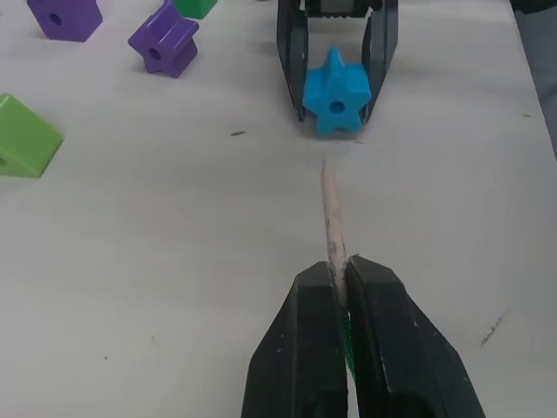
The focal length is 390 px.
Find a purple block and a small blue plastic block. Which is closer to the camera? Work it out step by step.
Purple block: pixel (162, 40), depth ≈ 21.7 cm
Small blue plastic block: pixel (336, 88), depth ≈ 18.3 cm
Depths: 18.3 < 21.7
Answer: small blue plastic block
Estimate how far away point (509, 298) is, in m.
0.15
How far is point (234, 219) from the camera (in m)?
0.17
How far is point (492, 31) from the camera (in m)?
0.26
